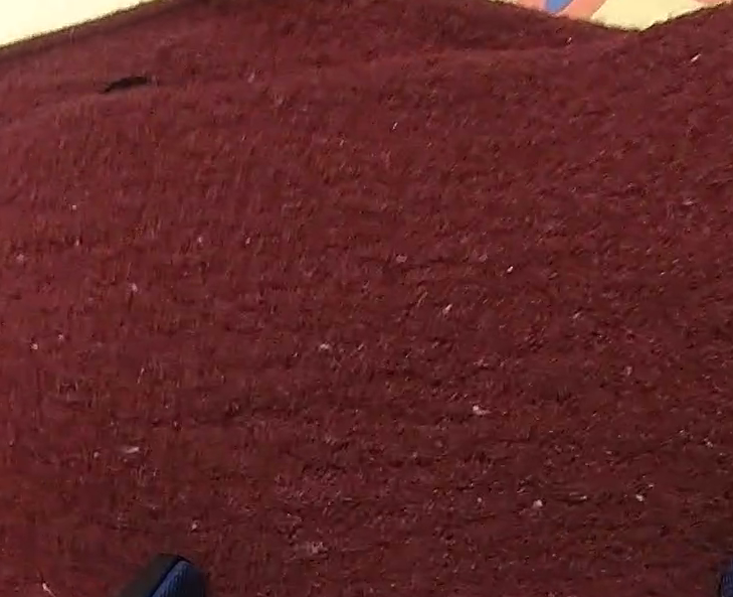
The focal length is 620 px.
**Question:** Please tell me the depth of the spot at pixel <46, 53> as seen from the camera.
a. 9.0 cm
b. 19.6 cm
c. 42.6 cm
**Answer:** b.

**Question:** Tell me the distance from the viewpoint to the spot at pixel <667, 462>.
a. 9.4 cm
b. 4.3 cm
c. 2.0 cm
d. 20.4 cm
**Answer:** a.

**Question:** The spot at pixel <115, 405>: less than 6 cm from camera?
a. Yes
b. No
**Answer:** b.

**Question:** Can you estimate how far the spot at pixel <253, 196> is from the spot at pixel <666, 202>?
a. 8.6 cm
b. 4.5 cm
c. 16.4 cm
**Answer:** a.

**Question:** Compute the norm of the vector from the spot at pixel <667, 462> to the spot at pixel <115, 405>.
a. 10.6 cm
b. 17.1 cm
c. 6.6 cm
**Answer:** a.

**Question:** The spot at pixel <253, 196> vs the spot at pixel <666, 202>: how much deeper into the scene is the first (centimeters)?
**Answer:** 2.3 cm

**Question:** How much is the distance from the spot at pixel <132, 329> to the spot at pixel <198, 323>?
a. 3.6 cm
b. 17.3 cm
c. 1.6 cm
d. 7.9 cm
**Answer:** c.

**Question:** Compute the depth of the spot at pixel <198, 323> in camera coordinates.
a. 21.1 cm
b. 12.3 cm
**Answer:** b.

